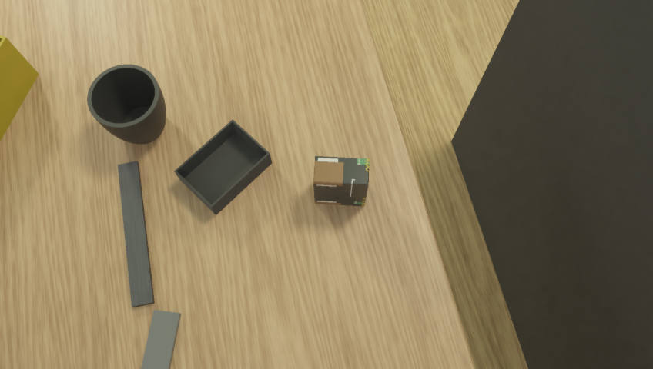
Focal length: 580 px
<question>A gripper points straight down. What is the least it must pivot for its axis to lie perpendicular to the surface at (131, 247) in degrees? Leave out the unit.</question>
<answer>0</answer>
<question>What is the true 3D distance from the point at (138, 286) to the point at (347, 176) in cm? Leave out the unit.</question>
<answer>22.6</answer>
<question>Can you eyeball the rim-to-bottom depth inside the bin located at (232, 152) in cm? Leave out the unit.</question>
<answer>2.4</answer>
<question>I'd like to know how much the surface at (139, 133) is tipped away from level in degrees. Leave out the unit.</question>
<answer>85</answer>
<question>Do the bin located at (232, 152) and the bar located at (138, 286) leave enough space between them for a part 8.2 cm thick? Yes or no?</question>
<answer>No.</answer>
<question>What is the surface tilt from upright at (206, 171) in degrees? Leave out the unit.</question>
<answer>90</answer>
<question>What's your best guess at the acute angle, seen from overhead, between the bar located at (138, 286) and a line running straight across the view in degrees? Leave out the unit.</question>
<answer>78</answer>
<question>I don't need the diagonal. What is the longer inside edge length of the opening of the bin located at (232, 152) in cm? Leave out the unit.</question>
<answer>7.5</answer>
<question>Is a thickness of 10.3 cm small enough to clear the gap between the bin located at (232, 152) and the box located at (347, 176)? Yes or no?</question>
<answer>No.</answer>
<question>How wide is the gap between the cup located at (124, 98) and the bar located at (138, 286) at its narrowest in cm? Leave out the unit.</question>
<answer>1.8</answer>
